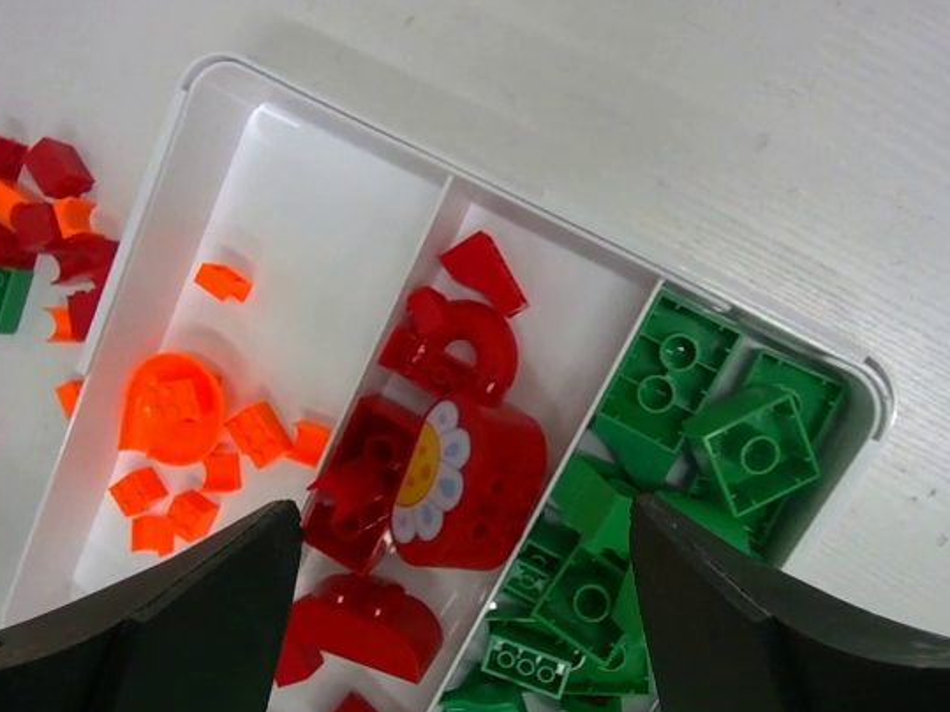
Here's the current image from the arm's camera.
Input: Scanning sideways across the image, starting from which edge, left or right, would the small orange brick @ (256,427) turn up sooner?
1. left
2. right
Output: 1
Input: A vertical line sweeps across the photo from right to left. Which does it reach last, the small orange brick @ (256,427) or the green brick @ (4,286)?
1. the small orange brick
2. the green brick
Output: 2
